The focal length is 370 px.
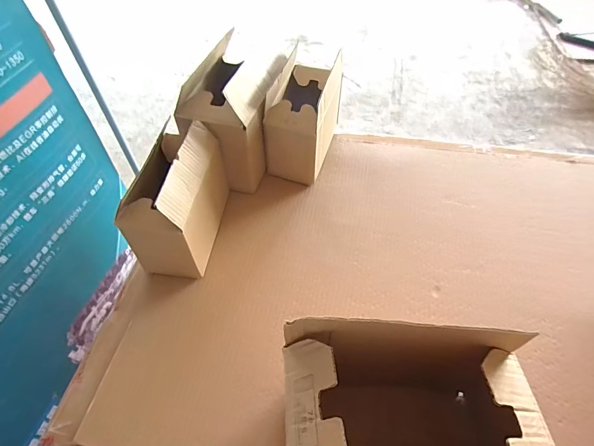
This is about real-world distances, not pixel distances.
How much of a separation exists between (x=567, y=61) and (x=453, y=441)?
2.51 metres

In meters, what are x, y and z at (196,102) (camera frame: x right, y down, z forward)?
(-0.171, -0.204, 0.621)

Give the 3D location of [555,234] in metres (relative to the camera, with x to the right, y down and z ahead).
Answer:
(0.450, 0.019, 0.650)

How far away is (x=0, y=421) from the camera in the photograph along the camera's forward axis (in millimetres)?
739

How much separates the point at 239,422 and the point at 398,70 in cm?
239.2

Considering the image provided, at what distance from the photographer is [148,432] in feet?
1.54

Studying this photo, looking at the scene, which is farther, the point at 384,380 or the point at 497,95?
the point at 497,95

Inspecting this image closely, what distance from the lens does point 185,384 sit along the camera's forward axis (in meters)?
0.50

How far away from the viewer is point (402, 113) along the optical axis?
212.9 centimetres

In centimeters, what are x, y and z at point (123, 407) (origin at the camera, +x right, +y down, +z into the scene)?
(-23.2, 24.6, 48.6)

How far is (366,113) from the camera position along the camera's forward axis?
211.4 centimetres

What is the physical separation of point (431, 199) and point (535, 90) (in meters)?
2.02

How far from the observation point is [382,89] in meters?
2.23

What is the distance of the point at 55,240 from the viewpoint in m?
0.78

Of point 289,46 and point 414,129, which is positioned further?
point 289,46

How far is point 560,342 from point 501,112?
6.204 feet

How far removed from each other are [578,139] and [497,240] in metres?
1.94

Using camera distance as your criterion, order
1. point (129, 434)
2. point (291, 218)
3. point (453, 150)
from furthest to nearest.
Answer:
point (453, 150) > point (291, 218) > point (129, 434)

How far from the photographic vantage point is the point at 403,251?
25.19 inches

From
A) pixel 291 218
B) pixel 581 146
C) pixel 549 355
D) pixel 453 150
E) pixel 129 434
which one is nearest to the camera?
pixel 129 434

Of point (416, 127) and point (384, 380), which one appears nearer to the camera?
point (384, 380)

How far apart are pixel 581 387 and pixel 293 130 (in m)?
0.57

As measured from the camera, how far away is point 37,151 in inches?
27.28
